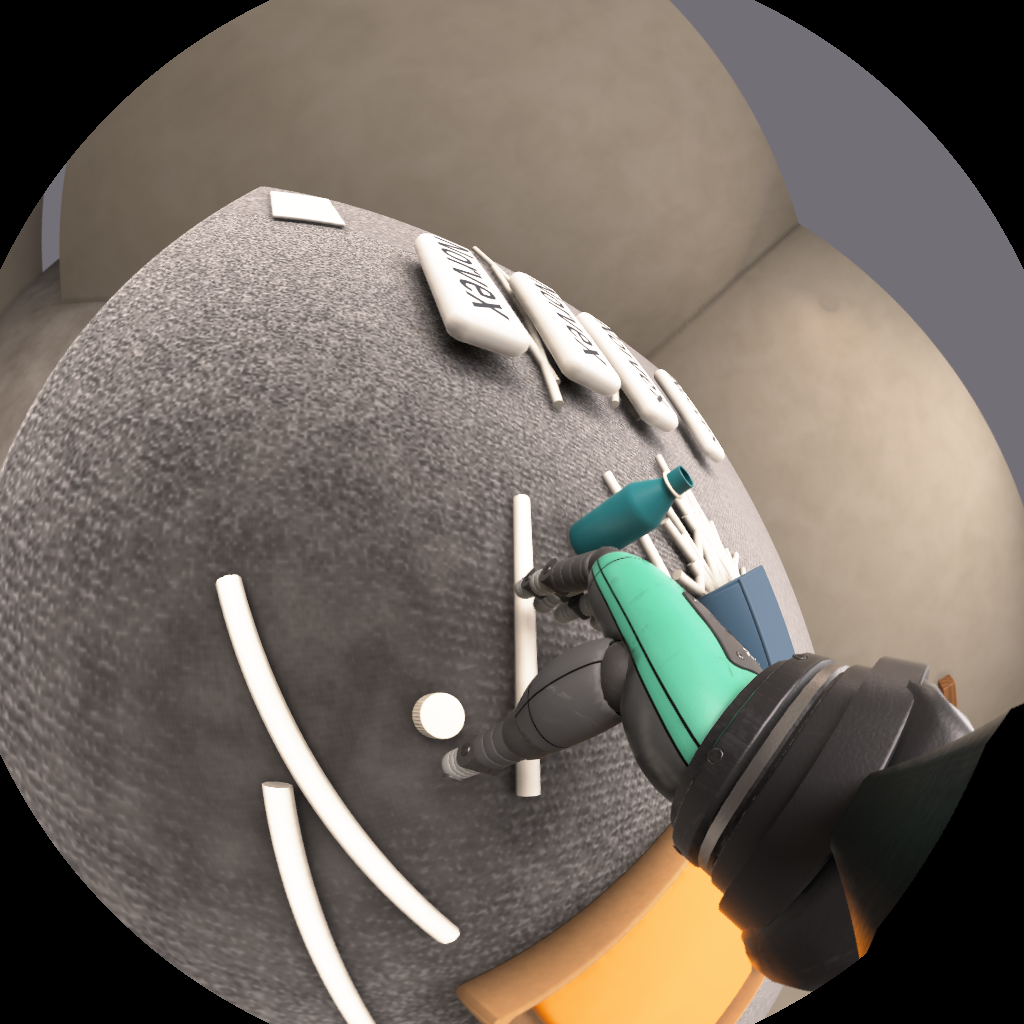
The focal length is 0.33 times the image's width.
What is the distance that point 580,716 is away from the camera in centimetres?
8.5

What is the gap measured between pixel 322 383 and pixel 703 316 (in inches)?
98.79

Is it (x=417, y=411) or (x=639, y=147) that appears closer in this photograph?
(x=417, y=411)

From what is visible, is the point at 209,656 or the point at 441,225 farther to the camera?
the point at 441,225

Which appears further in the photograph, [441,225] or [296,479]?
[441,225]

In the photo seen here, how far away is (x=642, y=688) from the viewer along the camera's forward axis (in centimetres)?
7.2

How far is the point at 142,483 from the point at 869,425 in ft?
7.83

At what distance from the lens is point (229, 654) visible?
0.12 meters

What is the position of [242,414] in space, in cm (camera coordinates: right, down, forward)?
(-19.8, -7.2, 18.9)

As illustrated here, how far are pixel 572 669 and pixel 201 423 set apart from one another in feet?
0.88

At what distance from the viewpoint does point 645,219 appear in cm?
120.7

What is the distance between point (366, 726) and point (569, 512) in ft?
0.91

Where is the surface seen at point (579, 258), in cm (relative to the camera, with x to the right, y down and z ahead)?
(34.8, -130.6, 139.8)

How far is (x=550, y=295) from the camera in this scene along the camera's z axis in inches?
23.60

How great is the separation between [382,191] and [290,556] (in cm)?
151.8

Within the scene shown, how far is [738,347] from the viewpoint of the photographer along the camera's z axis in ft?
5.48

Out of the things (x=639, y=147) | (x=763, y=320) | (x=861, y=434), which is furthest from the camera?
(x=763, y=320)

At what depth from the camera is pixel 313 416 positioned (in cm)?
22.8

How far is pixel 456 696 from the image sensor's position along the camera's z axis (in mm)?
189

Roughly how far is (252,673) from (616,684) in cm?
15.9

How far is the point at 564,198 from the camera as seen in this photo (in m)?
1.07

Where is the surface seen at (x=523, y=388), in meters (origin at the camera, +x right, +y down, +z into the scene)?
(0.016, -0.170, 0.450)

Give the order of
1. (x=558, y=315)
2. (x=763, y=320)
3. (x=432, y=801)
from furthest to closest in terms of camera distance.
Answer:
(x=763, y=320) → (x=558, y=315) → (x=432, y=801)
